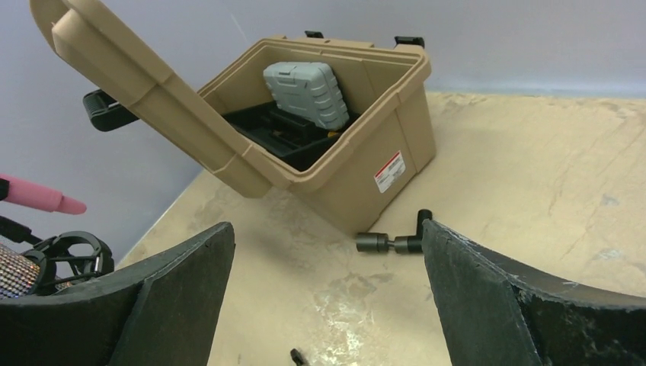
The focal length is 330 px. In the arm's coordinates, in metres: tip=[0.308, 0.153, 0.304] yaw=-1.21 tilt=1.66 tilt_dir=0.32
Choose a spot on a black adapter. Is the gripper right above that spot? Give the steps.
Black adapter: at (392, 242)
Where the gripper would land: below the picture
Error right in the picture: about -0.015 m
Error up in the picture: about 0.192 m
Picture right, in the arm's axes = (cos(yaw), sin(yaw)) = (cos(-1.21), sin(-1.21)) = (0.353, -0.936)
Picture up, in the arm's axes = (-sin(yaw), cos(yaw)) = (0.936, 0.353)
Move = error right * picture right + error up * picture up = -0.015 * (0.353, -0.936) + 0.192 * (0.936, 0.353) = (0.174, 0.082) m
Goal = tip + move = (0.308, 0.153) + (0.174, 0.082) = (0.482, 0.235) m
Distance to move = sqrt(0.174^2 + 0.082^2) = 0.192 m
Lined up (within 0.02 m)? 0.192 >= 0.02, so no
